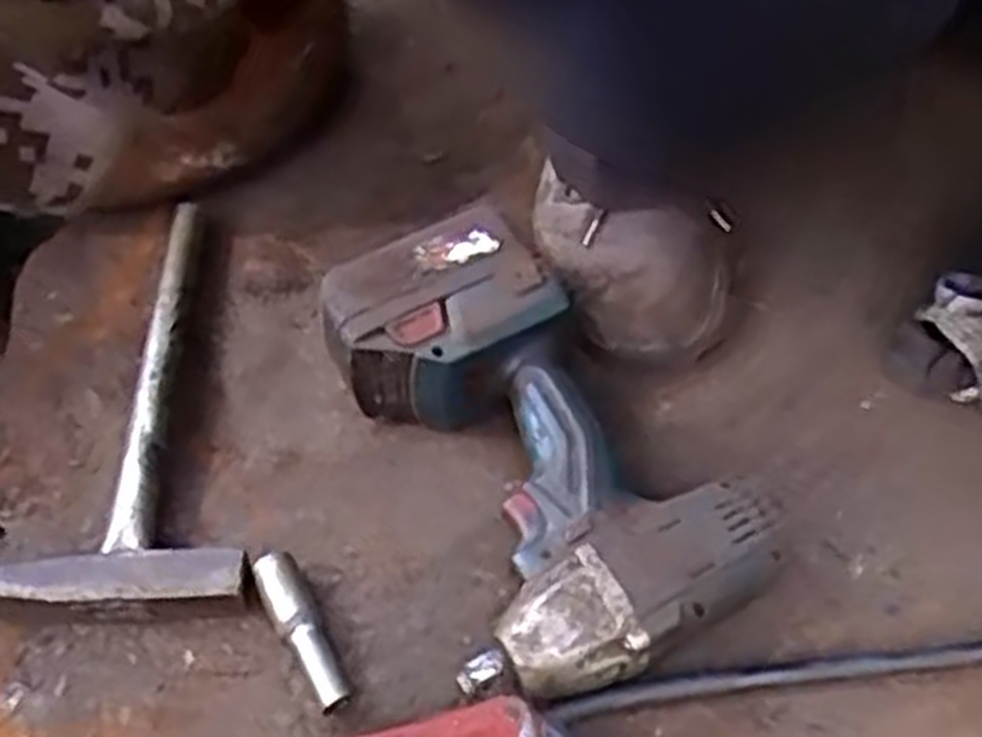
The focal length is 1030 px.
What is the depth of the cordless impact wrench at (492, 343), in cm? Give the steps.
Opposite edges: (463, 208), (642, 673)
Real span across the view ≈ 24.5 cm
Span in pixels = √((642 − 463)² + (673 − 208)²) = 498 px
Depth = focal length × real span / span in pixels = 1030 × 24.5 / 498 = 50.7 cm
